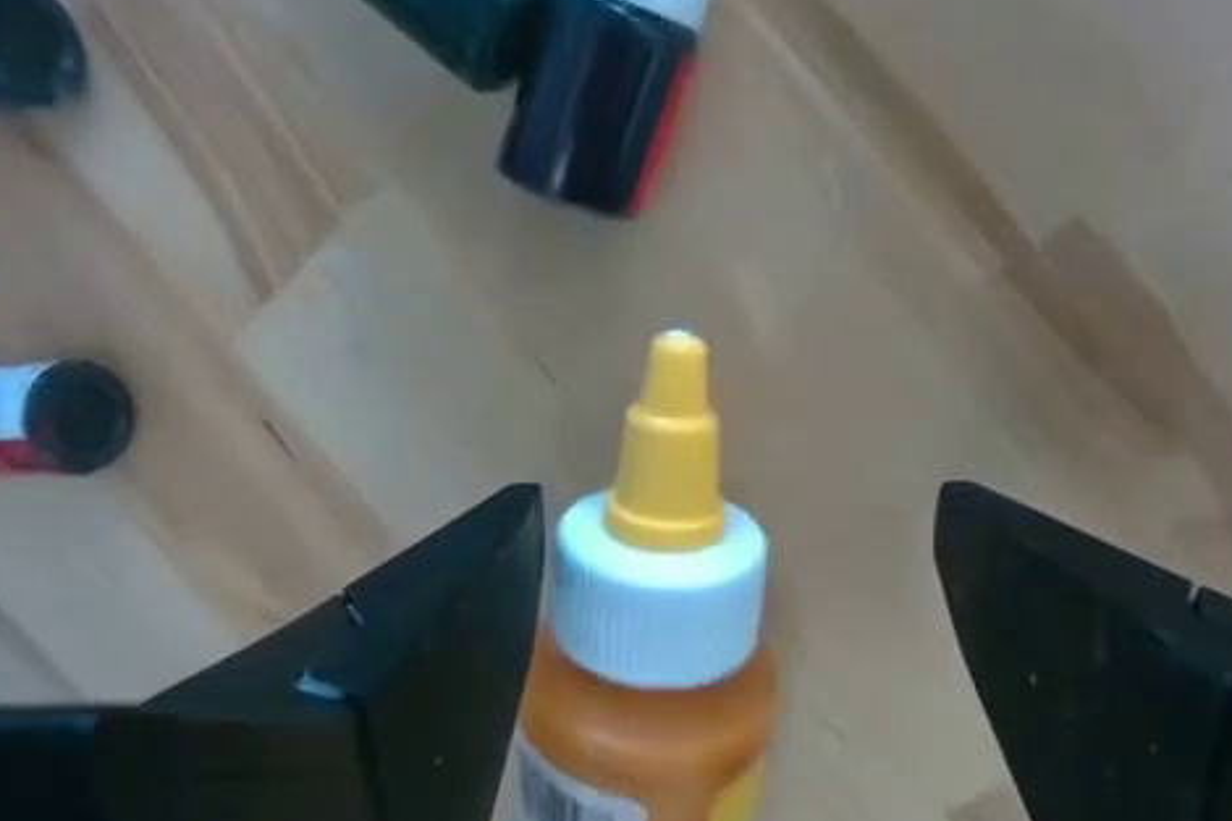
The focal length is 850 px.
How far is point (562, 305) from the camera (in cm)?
11.3
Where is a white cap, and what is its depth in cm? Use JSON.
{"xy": [656, 612], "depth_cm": 9.8}
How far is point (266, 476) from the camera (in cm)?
13.6
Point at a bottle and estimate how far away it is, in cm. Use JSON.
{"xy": [648, 691], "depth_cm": 10.2}
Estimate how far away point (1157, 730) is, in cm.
6.6
